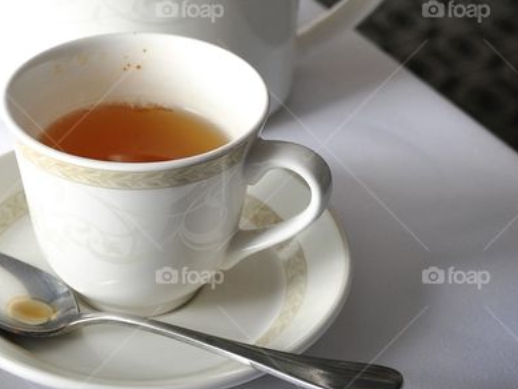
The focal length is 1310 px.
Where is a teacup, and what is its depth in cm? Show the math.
Position in the image: (151, 199)
Endpoints: (7, 84), (278, 244)
Size in pixels = sqrt((278 - 7)^2 + (244 - 84)^2) = 315 px
Physical size ≈ 10.4 cm
Depth = focal length * physical size / size in pixels = 1310 * 10.4 / 315 = 43.3 cm
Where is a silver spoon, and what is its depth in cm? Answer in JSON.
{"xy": [61, 311], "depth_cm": 43.0}
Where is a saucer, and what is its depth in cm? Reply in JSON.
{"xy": [136, 356], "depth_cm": 42.0}
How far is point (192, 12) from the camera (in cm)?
52.2
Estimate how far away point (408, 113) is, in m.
0.59
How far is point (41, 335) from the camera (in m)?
0.42
